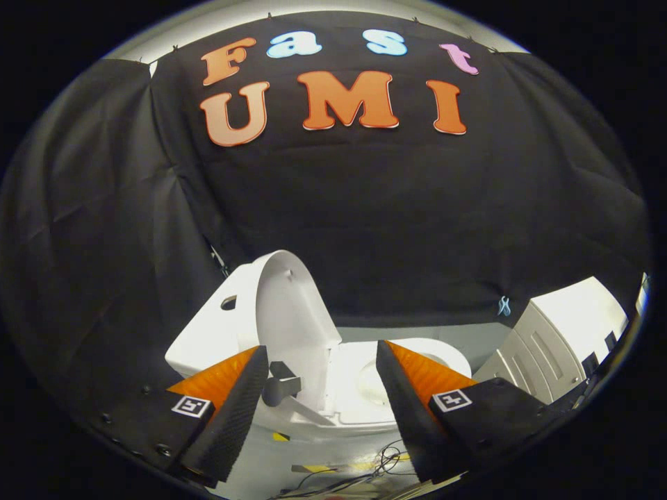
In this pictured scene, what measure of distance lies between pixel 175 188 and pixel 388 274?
1.08 metres

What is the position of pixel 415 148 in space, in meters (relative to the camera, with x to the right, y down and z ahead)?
(0.333, -0.469, 0.794)

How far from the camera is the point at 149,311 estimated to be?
63.4 centimetres

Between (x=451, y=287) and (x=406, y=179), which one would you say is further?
(x=451, y=287)

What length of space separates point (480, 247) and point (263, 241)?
107.5 centimetres

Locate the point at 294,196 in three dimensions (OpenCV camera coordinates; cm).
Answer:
(-15.8, -25.5, 91.5)

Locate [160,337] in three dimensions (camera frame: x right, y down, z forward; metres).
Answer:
(-0.697, 0.404, 0.657)

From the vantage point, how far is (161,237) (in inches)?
28.04

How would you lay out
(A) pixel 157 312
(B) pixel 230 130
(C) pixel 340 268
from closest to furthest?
1. (A) pixel 157 312
2. (B) pixel 230 130
3. (C) pixel 340 268

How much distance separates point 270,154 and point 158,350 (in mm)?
1038

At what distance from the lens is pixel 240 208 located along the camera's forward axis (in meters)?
0.96

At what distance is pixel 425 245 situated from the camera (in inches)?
39.12

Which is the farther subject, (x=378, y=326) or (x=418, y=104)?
(x=378, y=326)

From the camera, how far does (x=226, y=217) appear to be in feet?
3.26

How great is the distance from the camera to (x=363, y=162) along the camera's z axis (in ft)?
2.71

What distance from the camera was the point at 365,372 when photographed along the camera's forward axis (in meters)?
0.56

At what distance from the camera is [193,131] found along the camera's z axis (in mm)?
737

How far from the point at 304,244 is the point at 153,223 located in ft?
2.21

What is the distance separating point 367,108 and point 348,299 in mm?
1045

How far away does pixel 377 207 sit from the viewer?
91.8cm

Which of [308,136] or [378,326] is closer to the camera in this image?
[308,136]

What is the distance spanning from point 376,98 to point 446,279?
102.0 cm

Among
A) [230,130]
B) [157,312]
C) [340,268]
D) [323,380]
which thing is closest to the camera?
[323,380]
